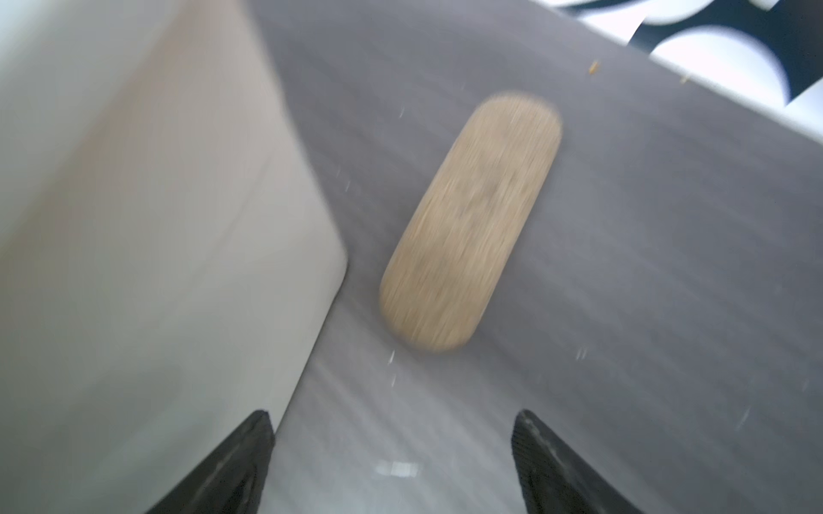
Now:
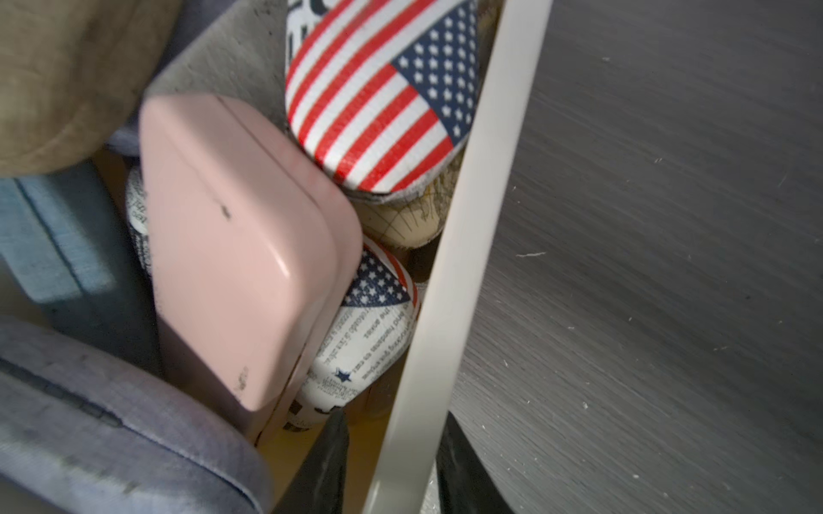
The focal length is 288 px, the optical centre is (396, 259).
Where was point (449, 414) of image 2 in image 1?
moved
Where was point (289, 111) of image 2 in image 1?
out of view
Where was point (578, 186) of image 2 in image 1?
[465, 373]
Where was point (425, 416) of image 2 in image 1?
moved
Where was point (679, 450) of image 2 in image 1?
out of view
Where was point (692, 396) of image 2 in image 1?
out of view
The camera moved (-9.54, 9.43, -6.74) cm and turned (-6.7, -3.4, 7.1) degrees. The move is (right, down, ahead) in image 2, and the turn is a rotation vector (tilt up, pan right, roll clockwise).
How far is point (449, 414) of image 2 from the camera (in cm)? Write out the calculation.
In image 1: it moved, so can't triangulate
Depth ≈ 8.9 cm
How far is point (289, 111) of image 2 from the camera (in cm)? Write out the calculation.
In image 1: out of view, so can't triangulate
Depth ≈ 8.1 cm
